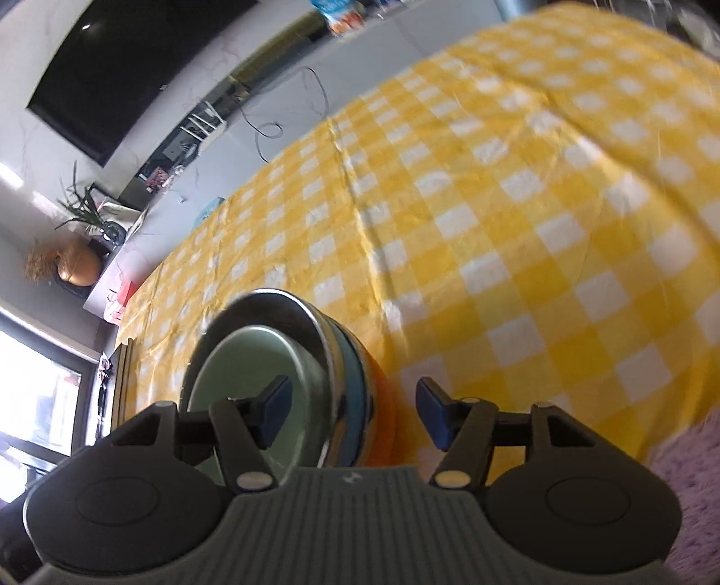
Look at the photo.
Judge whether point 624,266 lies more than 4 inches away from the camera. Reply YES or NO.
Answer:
YES.
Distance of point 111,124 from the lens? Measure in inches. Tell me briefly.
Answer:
The picture puts point 111,124 at a depth of 47.2 inches.
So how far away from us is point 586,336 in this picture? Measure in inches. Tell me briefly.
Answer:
Point 586,336 sits 6.2 inches from the camera.
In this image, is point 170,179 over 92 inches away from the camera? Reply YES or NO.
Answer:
NO.
